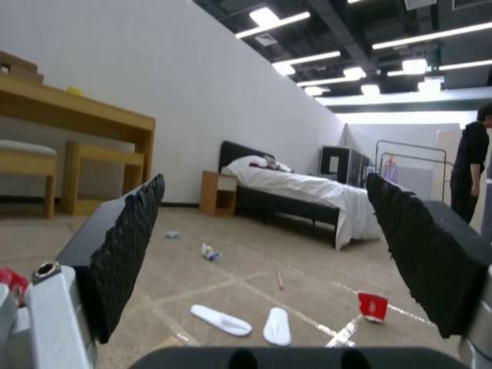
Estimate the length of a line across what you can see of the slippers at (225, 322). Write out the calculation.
Physical size ≈ 26.0 cm
Edge pixels: (190, 310), (251, 332)
Size in the image = sqrt((251 - 190)^2 + (332 - 310)^2) = 65 px
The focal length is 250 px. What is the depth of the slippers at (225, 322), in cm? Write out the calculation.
Depth = focal length * physical size / size in the image = 250 * 26.0 / 65 = 100.0 cm
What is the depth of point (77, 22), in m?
2.362
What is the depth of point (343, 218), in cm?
252.4
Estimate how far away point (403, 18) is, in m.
5.674
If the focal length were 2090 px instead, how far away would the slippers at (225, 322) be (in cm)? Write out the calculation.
Depth = focal length * physical size / size in the image = 2090 * 26.0 / 65 = 836.0 cm
